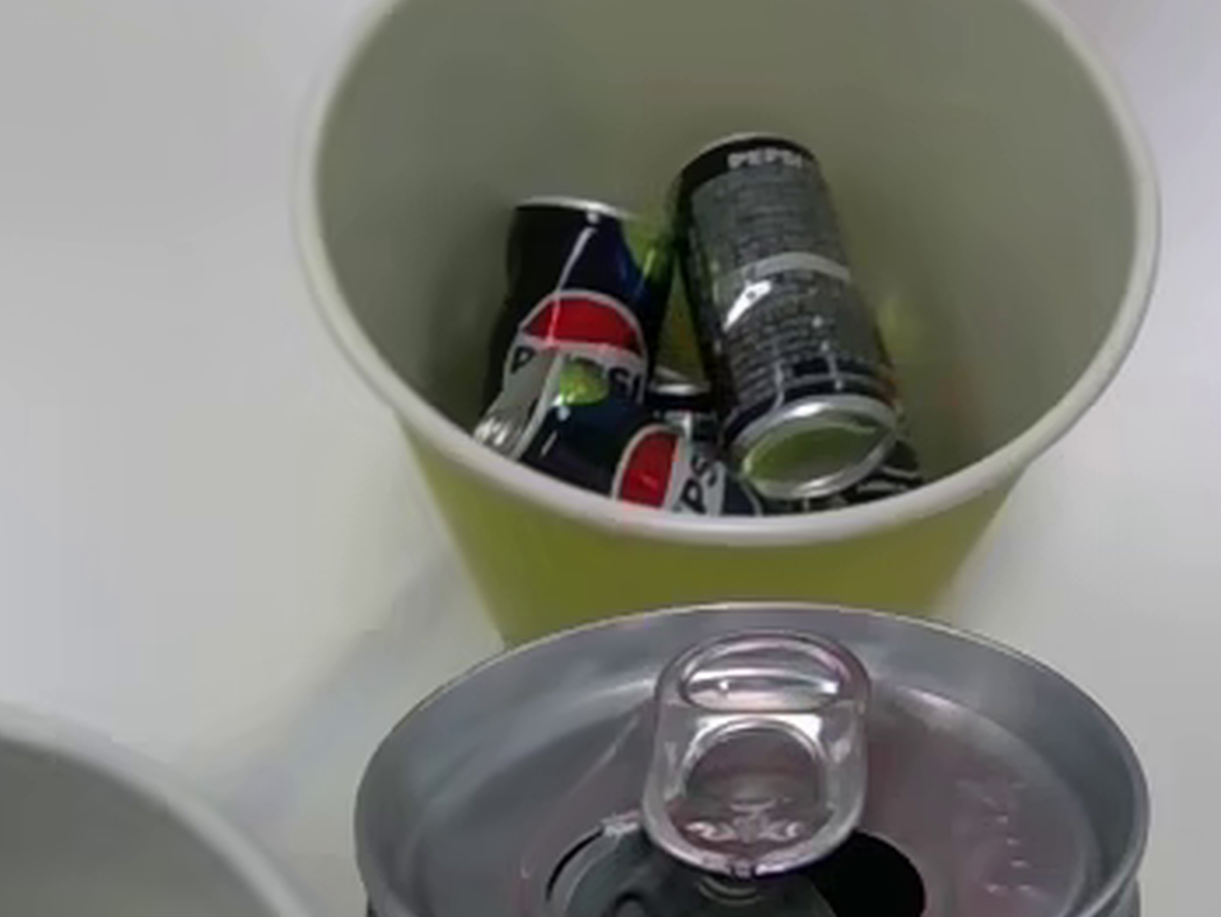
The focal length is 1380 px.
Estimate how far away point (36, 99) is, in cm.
60.5
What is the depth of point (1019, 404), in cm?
40.3
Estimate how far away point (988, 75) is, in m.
0.385
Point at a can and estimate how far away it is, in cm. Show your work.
Pixel: (785, 337)
Edges: (700, 340), (861, 294)
Apparent span = √((861 - 700)² + (340 - 294)²) = 167 px
Actual span ≈ 4.9 cm
Distance = focal length · actual span / apparent span = 1380 · 4.9 / 167 = 40.5 cm
